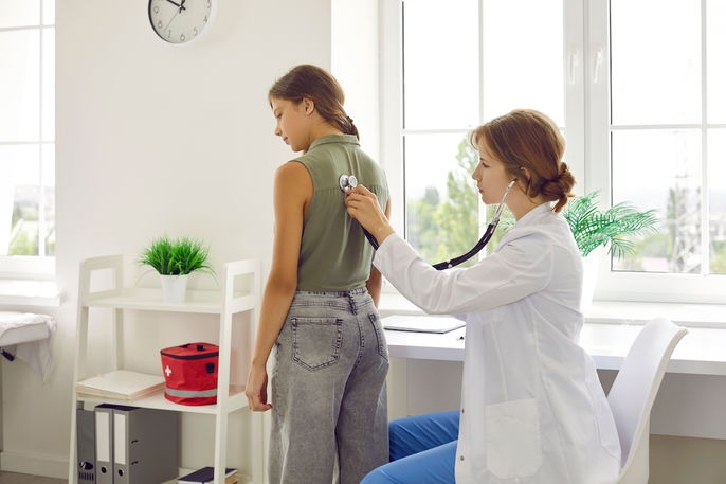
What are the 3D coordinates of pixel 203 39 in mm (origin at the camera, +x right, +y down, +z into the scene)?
(-551, -699, 2740)

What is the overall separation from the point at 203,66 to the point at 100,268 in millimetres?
788

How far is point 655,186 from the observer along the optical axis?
266cm

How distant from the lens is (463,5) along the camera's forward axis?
9.22ft

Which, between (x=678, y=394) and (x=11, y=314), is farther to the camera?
(x=11, y=314)

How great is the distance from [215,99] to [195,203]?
0.37 m

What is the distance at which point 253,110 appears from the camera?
268cm

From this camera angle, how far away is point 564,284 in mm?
1372

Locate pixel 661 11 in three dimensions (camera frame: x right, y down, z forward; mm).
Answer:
(991, -765, 2625)

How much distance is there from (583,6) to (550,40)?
150mm

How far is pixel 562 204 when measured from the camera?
1.43 m

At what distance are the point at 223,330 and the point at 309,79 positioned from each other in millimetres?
994

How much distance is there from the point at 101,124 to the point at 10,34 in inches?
33.5

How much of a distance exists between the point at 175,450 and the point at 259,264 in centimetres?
76

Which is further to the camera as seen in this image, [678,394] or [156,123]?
[156,123]

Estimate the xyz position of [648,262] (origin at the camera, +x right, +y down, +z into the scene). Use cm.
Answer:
(96, 7, 267)

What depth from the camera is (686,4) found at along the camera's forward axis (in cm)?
260

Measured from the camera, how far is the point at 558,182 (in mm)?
1413

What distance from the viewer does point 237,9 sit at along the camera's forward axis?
8.82 feet

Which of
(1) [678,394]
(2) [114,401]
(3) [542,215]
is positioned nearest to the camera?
(3) [542,215]

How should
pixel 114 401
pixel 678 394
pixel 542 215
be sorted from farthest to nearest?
pixel 114 401, pixel 678 394, pixel 542 215

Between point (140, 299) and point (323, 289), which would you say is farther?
point (140, 299)

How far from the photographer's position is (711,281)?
2580 millimetres
